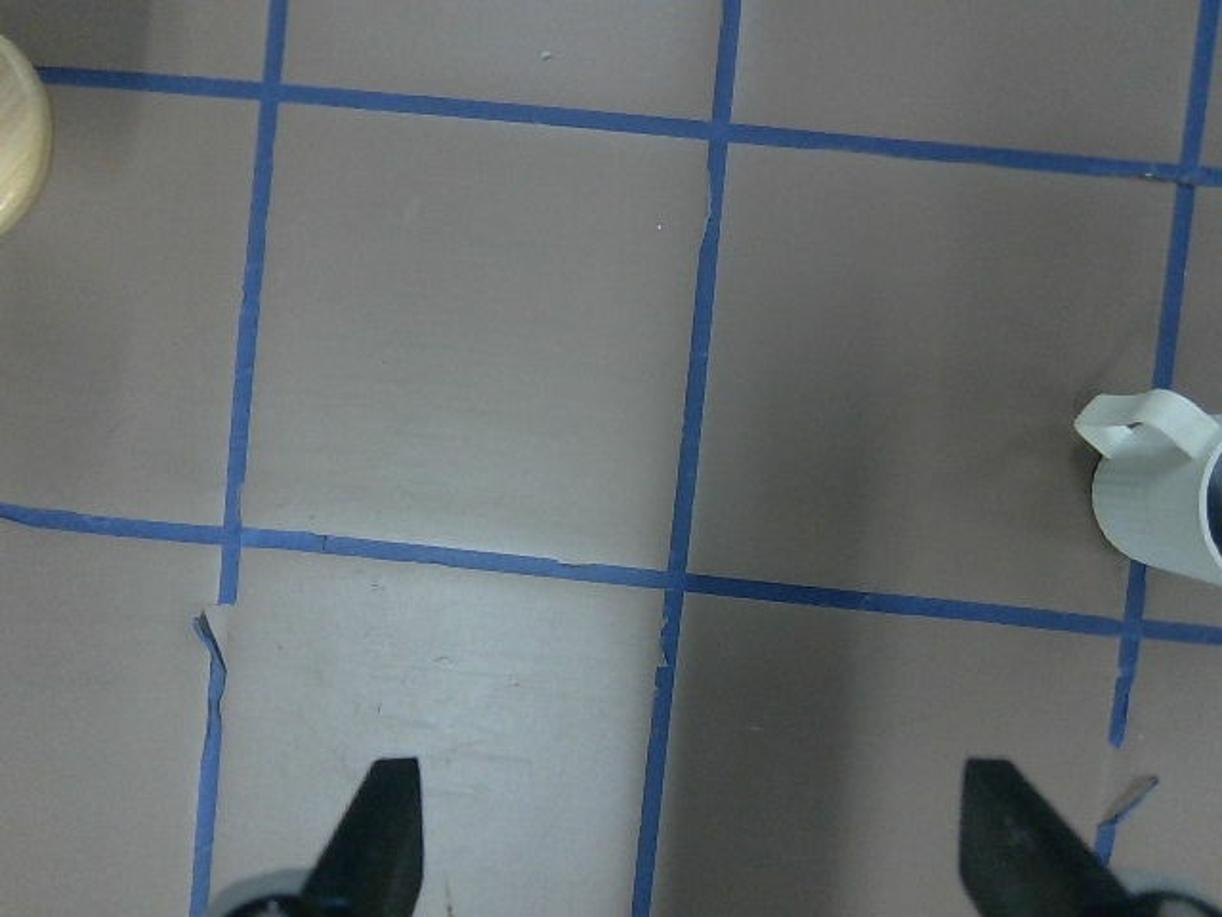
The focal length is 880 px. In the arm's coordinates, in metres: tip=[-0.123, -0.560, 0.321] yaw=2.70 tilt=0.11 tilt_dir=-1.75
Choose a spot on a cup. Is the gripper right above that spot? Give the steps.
Cup: pixel (1156, 495)
Spot straight below the gripper: (657, 569)
Error right in the image ≈ 0.223 m
Error up in the image ≈ 0.039 m
Image right, in the arm's axes = (cos(yaw), sin(yaw)) = (cos(2.70), sin(2.70)) = (-0.904, 0.427)
Image up, in the arm's axes = (-sin(yaw), cos(yaw)) = (-0.427, -0.904)
Move = error right × image right + error up × image up = 0.223 × (-0.904, 0.427) + 0.039 × (-0.427, -0.904) = (-0.218, 0.060) m
Goal = tip + move = (-0.123, -0.560) + (-0.218, 0.060) = (-0.341, -0.500) m
Length of the move = √((-0.218)² + 0.060²) = 0.226 m
Lined up (within 0.02 m)? 0.226 ≥ 0.02, so no
